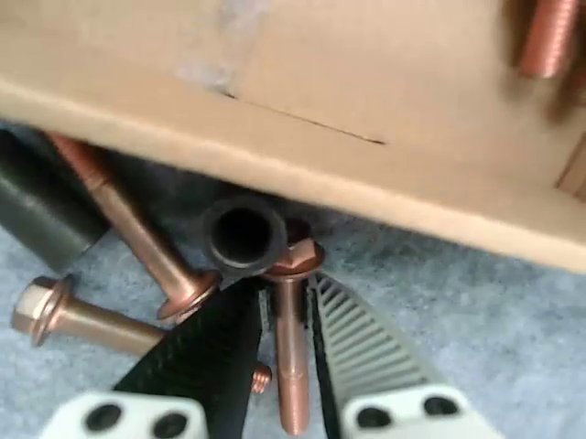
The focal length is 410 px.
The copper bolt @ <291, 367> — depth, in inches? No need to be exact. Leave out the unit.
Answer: 5
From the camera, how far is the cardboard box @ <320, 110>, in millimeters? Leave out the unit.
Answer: 106
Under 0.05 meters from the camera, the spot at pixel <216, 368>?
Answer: nope
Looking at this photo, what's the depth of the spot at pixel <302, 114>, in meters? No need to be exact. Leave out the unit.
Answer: 0.11
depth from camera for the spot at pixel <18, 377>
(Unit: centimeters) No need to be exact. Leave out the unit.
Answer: 13
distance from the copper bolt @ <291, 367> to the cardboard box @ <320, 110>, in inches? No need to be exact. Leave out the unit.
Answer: 3
